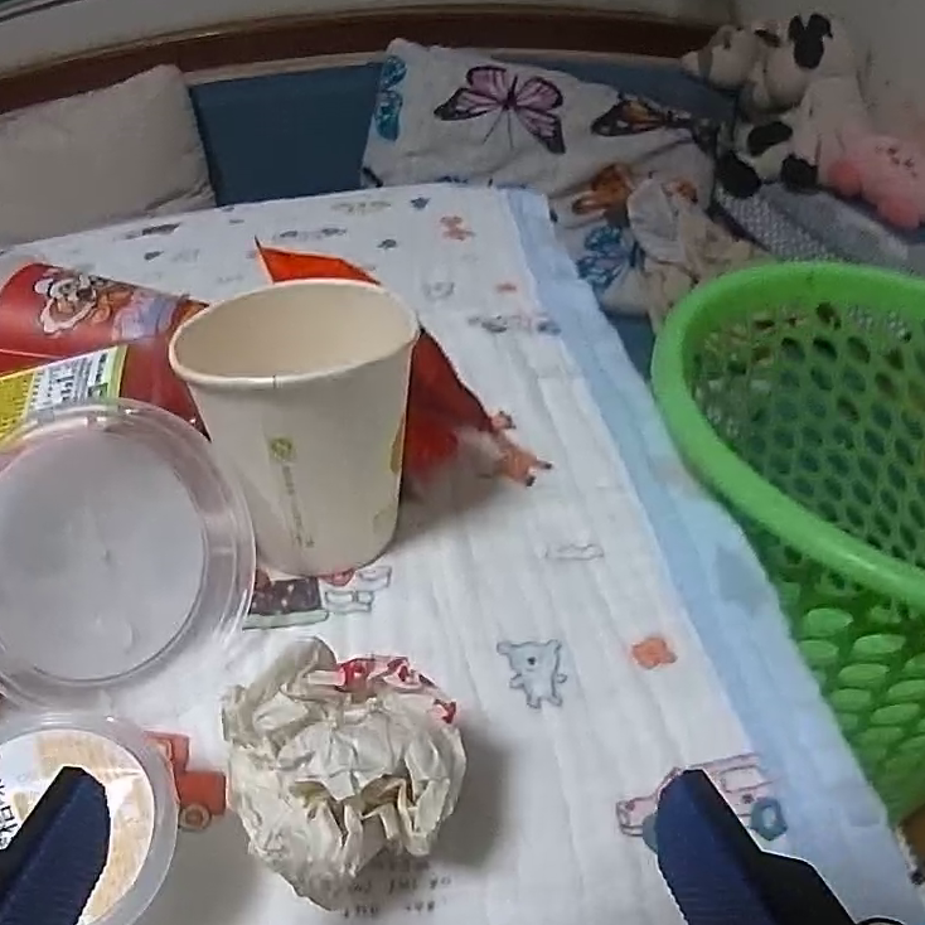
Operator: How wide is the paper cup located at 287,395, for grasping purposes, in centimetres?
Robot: It's about 6.1 cm across.
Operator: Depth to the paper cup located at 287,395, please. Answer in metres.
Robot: Looks like 0.209 m.
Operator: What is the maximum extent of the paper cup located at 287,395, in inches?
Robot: It's about 3.9 in long.
